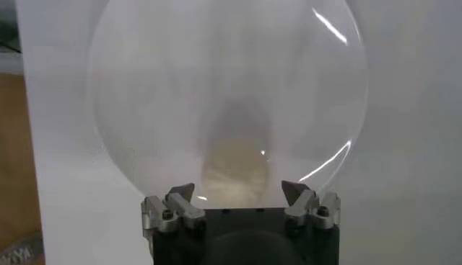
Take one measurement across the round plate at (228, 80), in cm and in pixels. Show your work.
Real size ≈ 31.4 cm
Opposite edges: (92, 104), (365, 104)
Apparent size = 365 - 92 = 273 px
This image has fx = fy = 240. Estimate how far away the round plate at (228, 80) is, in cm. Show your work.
Depth = focal length × real size / apparent size = 240 × 31.4 / 273 = 27.6 cm
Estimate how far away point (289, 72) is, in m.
0.29
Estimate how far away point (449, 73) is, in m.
0.32
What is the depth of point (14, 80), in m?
0.95
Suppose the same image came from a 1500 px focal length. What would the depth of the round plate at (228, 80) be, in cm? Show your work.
Depth = focal length × real size / apparent size = 1500 × 31.4 / 273 = 172.5 cm
